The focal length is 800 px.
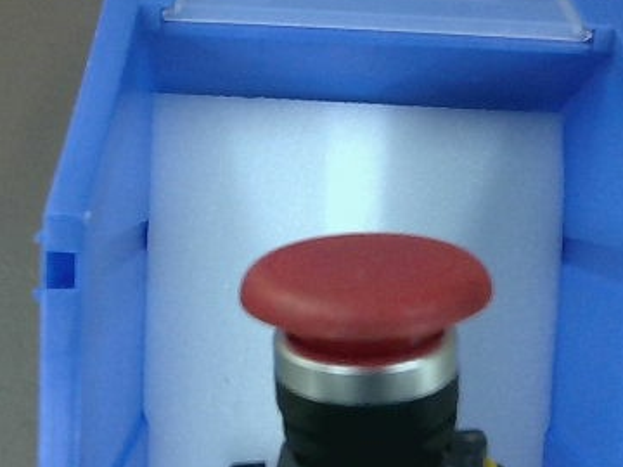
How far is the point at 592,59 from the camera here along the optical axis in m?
0.304

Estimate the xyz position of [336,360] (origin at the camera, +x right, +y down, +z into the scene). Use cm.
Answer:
(0.4, 2.0, 12.7)

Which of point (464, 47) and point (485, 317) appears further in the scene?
point (485, 317)

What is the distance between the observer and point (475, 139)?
340 millimetres

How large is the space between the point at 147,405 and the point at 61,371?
11.9 centimetres

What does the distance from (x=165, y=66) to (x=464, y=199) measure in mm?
135

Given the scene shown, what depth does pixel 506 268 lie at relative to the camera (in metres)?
0.344

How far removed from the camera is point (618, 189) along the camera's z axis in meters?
0.293

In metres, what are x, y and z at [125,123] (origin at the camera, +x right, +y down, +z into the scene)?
(-0.064, -0.038, 0.275)

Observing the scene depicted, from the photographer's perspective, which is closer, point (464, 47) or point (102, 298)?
point (102, 298)

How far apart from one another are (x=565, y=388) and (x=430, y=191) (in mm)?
99

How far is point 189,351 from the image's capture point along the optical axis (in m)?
0.340

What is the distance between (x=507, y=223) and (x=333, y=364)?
232 mm

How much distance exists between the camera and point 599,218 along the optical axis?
1.015ft

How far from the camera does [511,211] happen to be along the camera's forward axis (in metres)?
0.342

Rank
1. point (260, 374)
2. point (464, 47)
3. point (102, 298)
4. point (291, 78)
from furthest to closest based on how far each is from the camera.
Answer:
point (260, 374)
point (291, 78)
point (464, 47)
point (102, 298)

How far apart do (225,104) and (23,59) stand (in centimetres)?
9.6

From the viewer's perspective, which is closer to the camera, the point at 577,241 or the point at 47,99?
the point at 577,241

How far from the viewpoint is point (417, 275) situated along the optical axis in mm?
136

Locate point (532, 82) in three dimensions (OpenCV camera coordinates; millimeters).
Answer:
(88, -60, 320)

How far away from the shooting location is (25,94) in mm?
354

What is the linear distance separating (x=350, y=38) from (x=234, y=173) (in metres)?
0.078

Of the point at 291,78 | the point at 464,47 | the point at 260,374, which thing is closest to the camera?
the point at 464,47
